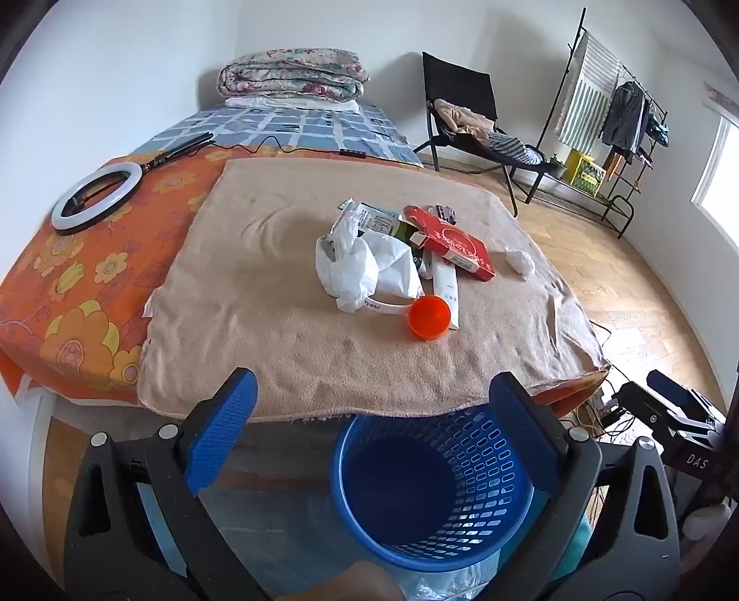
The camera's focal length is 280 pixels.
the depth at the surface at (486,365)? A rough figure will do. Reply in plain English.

Close to 295 millimeters.

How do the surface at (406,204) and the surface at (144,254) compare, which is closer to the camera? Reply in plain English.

The surface at (144,254), I think.

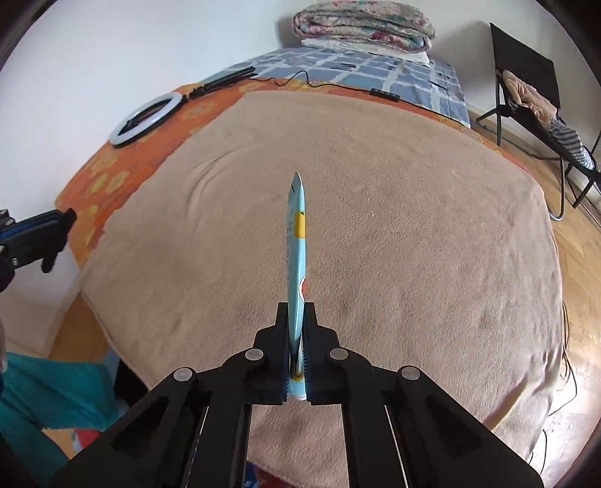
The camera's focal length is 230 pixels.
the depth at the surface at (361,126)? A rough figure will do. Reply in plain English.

Close to 316 millimeters.

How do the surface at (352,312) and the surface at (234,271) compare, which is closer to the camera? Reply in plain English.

The surface at (352,312), I think.

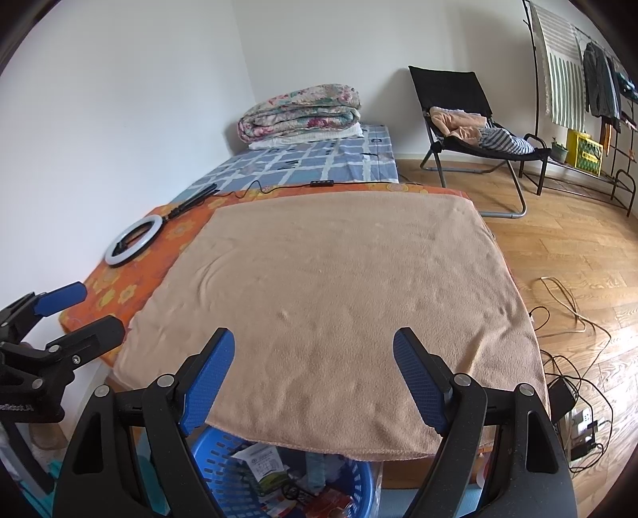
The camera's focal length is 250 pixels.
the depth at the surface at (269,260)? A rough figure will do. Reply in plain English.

Close to 436 millimeters.

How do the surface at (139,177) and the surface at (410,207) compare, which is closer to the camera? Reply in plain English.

The surface at (410,207), I think.

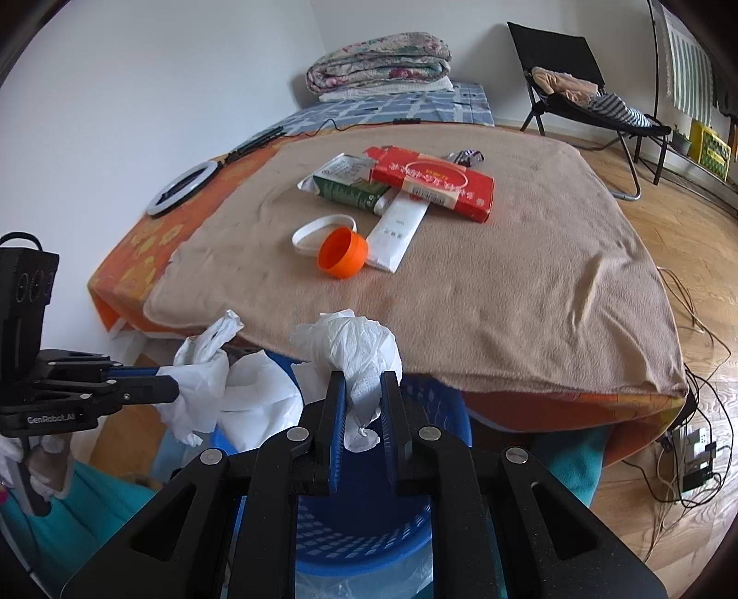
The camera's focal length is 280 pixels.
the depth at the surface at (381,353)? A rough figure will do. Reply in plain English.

Close to 124 millimeters.

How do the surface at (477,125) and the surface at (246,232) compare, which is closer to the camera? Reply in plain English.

The surface at (246,232), I think.

